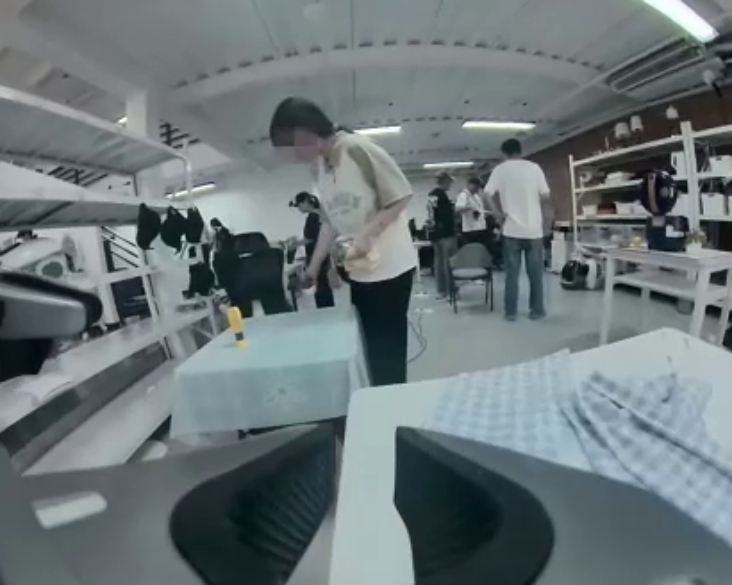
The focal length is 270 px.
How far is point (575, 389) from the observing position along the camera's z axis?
29.1 cm

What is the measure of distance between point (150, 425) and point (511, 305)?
3.05 metres

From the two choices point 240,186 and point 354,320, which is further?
point 240,186

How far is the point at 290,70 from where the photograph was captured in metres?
2.15

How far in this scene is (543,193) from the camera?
84.81 inches

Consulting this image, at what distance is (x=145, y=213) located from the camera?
1.30m

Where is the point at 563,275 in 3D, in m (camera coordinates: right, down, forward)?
(2.831, -0.247, 3.334)

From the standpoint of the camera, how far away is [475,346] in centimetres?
211.0

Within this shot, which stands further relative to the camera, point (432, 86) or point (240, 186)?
point (240, 186)

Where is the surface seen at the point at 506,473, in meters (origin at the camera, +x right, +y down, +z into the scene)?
(0.038, 0.049, 0.059)

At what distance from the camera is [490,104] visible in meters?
3.38

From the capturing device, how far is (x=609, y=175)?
8.800 ft

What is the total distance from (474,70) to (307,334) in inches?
138.61

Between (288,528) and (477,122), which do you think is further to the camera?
(477,122)

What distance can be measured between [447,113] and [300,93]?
2.34m

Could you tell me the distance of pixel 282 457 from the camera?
73mm

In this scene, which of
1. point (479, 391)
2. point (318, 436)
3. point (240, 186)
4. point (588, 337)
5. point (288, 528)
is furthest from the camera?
point (240, 186)

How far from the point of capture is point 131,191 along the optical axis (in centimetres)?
178.7

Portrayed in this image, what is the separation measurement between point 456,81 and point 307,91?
1851mm

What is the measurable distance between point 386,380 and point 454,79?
3559 millimetres

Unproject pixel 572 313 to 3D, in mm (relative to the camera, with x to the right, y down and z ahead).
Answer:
(2183, 217, 2422)

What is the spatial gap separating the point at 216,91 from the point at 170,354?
2.62 m

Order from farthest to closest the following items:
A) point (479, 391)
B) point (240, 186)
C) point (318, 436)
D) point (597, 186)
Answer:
point (240, 186) → point (597, 186) → point (479, 391) → point (318, 436)
